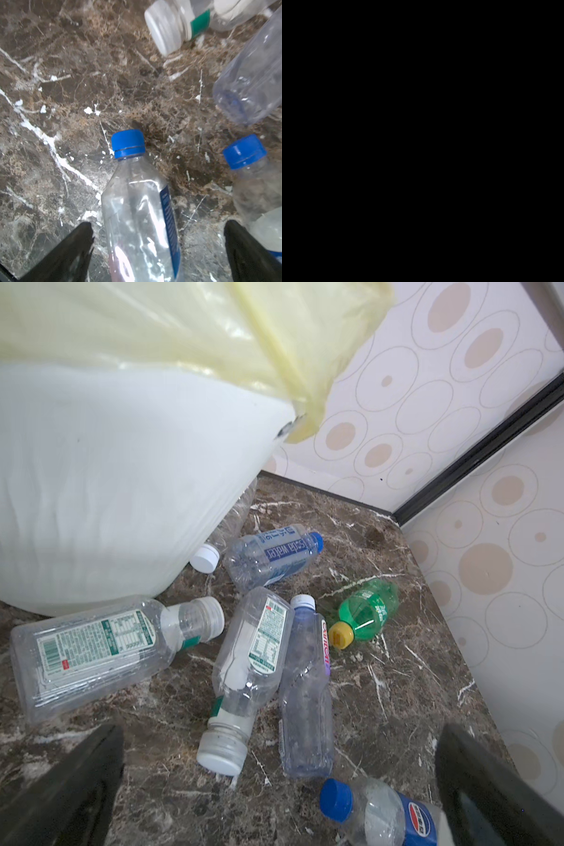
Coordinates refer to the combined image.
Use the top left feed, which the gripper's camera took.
Input: remaining end effector advance to the blue-labelled cola bottle located at (281,207) (mm)? Format: JSON
Output: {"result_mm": 14}
Input: What is the lateral distance, with direction, from the gripper tips to the blue-labelled cola bottle located at (281,207) (mm)? Format: JSON Use signs: + is right.
Output: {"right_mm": 85}
